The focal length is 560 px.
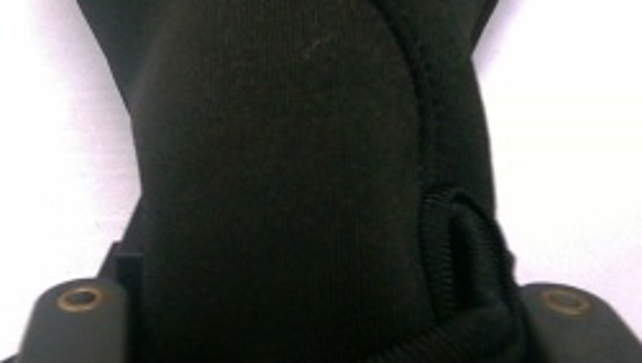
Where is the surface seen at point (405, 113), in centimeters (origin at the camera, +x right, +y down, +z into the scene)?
(1.1, -0.9, 8.1)

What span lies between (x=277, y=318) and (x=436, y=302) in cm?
2.1

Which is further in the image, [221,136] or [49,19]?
[49,19]

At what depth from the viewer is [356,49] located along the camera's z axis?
7.8cm

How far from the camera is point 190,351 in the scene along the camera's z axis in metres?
0.076

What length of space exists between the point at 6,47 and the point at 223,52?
94mm

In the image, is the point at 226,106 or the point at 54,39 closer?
the point at 226,106

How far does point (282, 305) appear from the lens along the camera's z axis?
7.4 cm

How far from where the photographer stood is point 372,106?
0.256ft

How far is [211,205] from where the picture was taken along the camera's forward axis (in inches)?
2.99

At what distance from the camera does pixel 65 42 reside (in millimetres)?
142

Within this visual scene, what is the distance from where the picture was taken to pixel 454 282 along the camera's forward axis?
0.078 m

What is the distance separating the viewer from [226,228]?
2.96 inches

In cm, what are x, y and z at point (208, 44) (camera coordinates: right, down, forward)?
(-1.6, -1.9, 7.9)

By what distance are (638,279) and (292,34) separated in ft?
0.387

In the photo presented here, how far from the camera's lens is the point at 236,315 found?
0.074 metres

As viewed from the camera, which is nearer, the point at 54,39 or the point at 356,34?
the point at 356,34

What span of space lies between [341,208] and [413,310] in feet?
0.054

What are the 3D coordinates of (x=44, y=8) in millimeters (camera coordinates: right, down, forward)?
(-74, -46, 144)

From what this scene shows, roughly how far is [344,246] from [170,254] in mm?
25

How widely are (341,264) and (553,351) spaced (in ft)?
0.093
